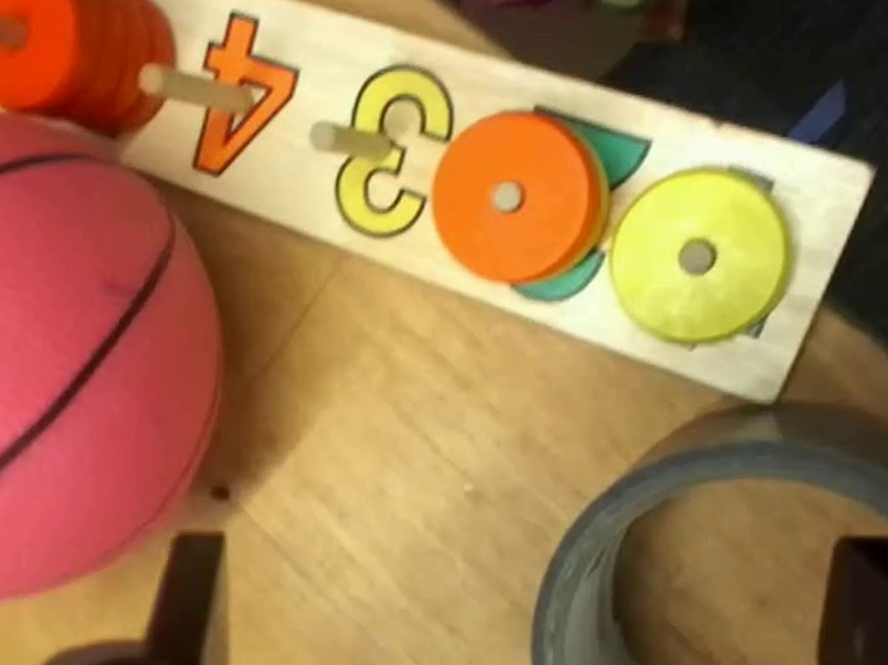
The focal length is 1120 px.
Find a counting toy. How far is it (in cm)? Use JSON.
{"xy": [595, 209], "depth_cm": 23.7}
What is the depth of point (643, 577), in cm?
27.4
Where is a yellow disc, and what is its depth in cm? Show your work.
Pixel: (698, 263)
Opposite edges: (675, 174), (723, 339)
Apparent size = sqrt((723 - 675)^2 + (339 - 174)^2) = 172 px
Actual size ≈ 3.6 cm
Distance from the camera = focal length * actual size / apparent size = 1120 * 3.6 / 172 = 23.4 cm
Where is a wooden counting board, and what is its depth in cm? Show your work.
Pixel: (365, 90)
Opposite edges: (409, 274), (473, 53)
Apparent size = sqrt((473 - 409)^2 + (274 - 53)^2) = 230 px
Actual size ≈ 5.4 cm
Distance from the camera = focal length * actual size / apparent size = 1120 * 5.4 / 230 = 26.3 cm
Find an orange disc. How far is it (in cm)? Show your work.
Pixel: (521, 179)
Opposite edges: (455, 137), (577, 259)
Apparent size = sqrt((577 - 455)^2 + (259 - 137)^2) = 173 px
Actual size ≈ 3.8 cm
Distance from the camera = focal length * actual size / apparent size = 1120 * 3.8 / 173 = 24.6 cm
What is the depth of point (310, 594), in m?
0.319
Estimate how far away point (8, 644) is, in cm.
37.5
